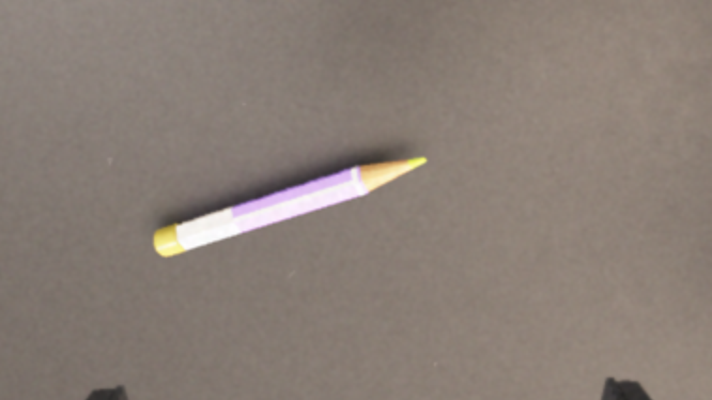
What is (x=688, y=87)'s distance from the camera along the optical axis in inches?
7.30

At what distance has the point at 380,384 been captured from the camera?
29.7 cm

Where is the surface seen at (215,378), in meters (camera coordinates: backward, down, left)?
(-0.293, 0.081, 0.064)

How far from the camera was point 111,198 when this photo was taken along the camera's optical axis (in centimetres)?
21.5

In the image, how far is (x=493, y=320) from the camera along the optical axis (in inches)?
10.36

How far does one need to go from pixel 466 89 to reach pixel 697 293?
0.141 m

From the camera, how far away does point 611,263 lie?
9.41 inches

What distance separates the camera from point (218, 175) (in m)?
0.208

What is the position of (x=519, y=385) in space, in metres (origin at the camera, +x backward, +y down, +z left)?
(-0.299, 0.087, -0.077)

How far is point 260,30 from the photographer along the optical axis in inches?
6.81

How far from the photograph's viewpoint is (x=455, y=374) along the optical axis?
292 millimetres
